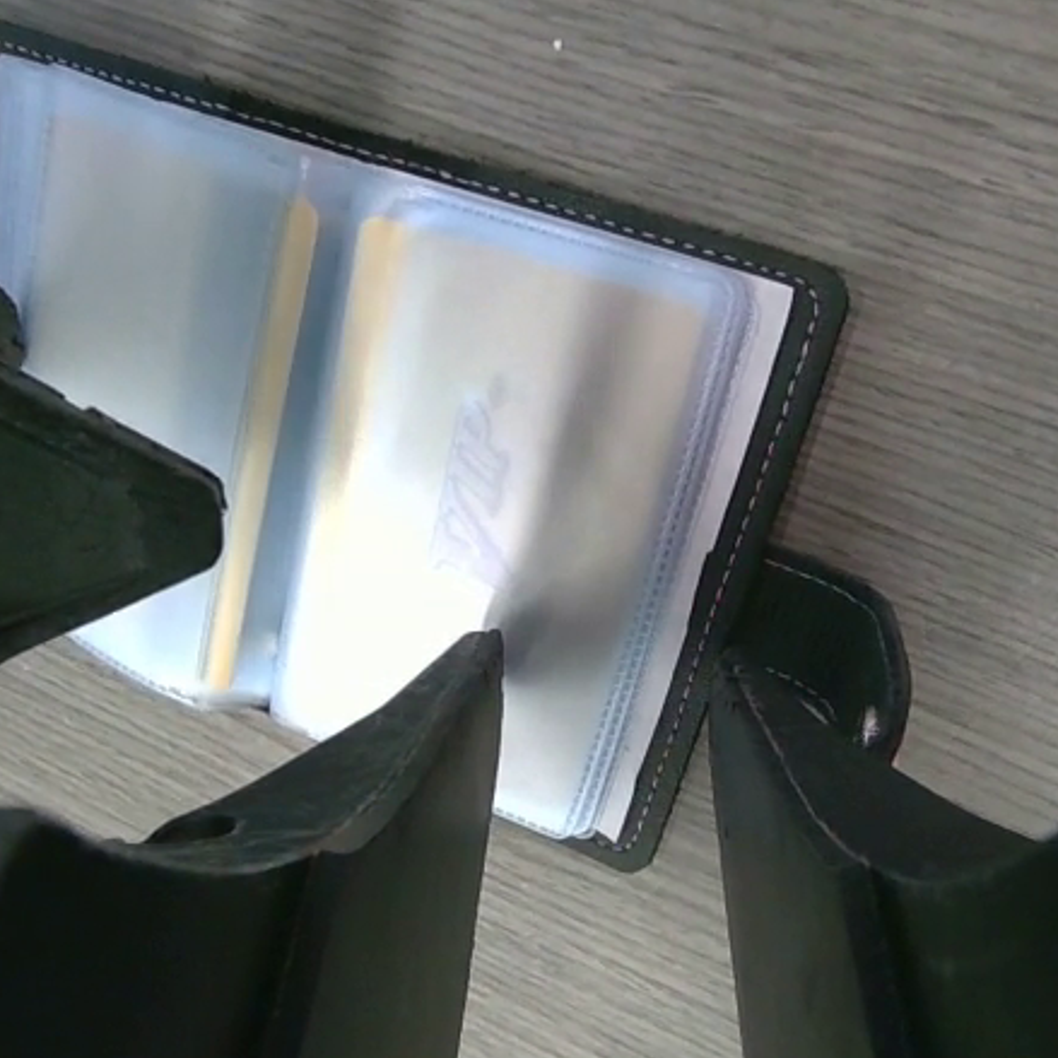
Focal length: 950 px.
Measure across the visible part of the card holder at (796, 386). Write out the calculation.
Real size ≈ 10.1 cm
Edge pixels: (227, 697), (411, 146)
Size in the image = √((411 − 227)² + (697 − 146)²) = 581 px
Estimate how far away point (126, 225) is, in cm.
15.4
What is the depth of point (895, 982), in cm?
5.5
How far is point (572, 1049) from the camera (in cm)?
17.9
